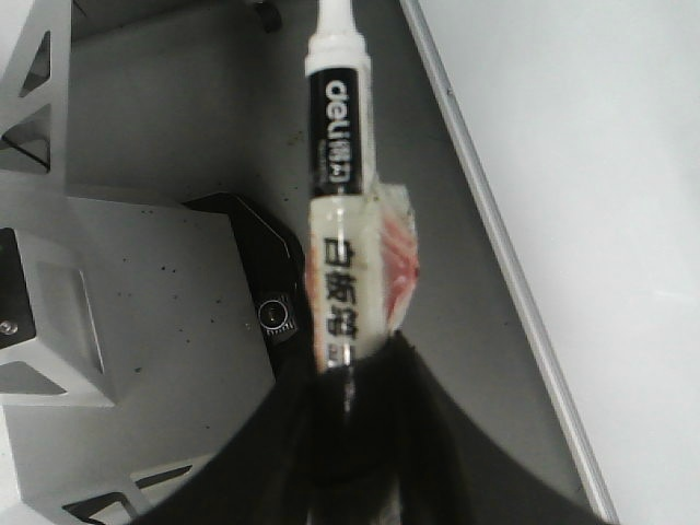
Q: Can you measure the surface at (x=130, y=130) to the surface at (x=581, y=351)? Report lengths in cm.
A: 93.0 cm
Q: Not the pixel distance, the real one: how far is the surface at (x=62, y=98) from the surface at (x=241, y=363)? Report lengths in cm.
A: 39.8 cm
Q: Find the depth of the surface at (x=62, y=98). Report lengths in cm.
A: 46.1 cm
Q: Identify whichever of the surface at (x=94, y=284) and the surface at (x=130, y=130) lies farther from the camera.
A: the surface at (x=130, y=130)
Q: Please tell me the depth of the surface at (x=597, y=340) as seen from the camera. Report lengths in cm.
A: 34.3 cm
